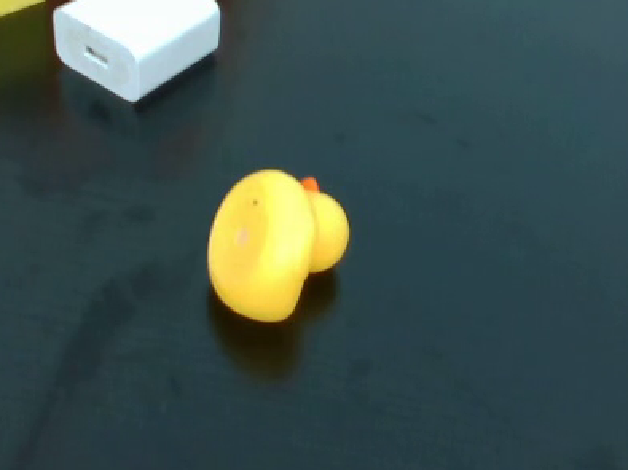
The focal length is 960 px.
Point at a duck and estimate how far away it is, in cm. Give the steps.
Position in the image: (271, 242)
Edges: (218, 299), (319, 188)
Size in pixels = √((319 − 218)² + (299 − 188)²) = 150 px
Actual size ≈ 5.4 cm
Distance from the camera = focal length × actual size ÷ size in pixels = 960 × 5.4 ÷ 150 = 34.6 cm
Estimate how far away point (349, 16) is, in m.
0.49
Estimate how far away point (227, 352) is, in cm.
33.3
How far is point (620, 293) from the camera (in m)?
0.39
